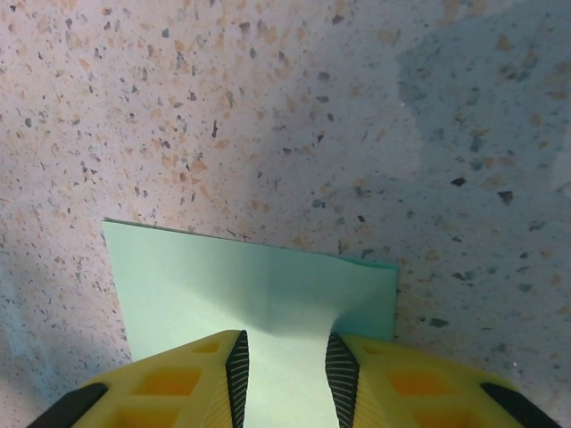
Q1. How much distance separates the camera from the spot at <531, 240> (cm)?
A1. 6.5 cm.

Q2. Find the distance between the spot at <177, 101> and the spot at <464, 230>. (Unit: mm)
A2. 73 mm.

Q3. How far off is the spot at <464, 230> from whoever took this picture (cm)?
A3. 6.9 cm.

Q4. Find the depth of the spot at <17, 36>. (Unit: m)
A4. 0.105 m.

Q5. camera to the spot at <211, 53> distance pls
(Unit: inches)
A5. 3.1 in.

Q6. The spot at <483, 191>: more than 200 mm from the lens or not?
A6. Nope.

